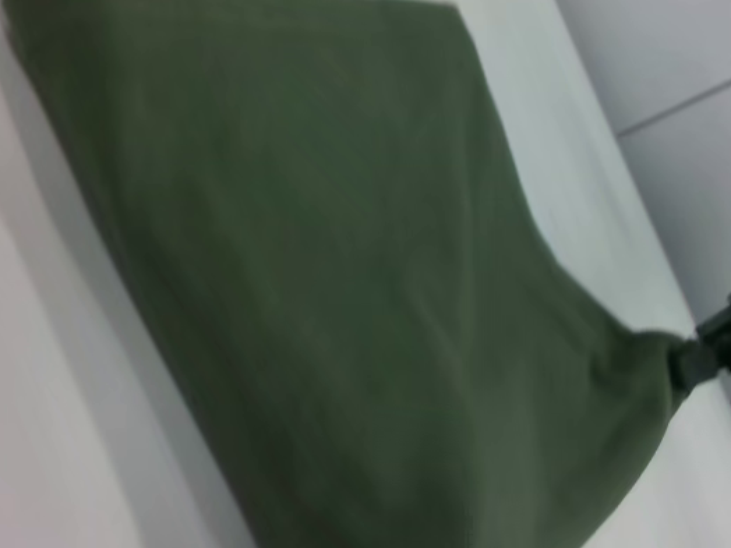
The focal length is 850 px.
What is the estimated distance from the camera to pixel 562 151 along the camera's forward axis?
61.8 cm

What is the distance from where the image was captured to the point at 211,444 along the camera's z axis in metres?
0.221

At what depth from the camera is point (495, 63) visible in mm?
565

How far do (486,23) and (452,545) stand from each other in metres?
0.442

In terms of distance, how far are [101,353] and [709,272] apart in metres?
0.685

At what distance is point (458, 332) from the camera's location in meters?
0.275

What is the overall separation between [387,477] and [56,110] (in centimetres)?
12.6

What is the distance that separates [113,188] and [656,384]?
0.939 feet

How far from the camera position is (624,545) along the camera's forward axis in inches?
16.86

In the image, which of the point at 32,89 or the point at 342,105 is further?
the point at 342,105

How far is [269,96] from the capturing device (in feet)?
0.832

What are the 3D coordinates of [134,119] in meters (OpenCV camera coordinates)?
(-0.058, -0.039, 0.216)

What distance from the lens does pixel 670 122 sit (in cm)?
78.0

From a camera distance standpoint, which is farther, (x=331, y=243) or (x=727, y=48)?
(x=727, y=48)

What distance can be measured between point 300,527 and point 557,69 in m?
0.560

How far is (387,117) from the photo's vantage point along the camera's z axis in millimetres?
304

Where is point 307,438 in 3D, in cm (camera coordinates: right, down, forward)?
(-1.5, 4.2, 21.4)

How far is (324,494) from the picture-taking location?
0.213m

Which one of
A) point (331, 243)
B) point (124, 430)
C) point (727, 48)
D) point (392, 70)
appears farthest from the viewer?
point (727, 48)

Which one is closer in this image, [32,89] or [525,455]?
[32,89]

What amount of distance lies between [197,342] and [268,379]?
0.020 metres

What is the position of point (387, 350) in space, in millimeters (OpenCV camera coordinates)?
(6, 22, 242)

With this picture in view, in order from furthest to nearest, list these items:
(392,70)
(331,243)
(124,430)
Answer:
(392,70), (331,243), (124,430)
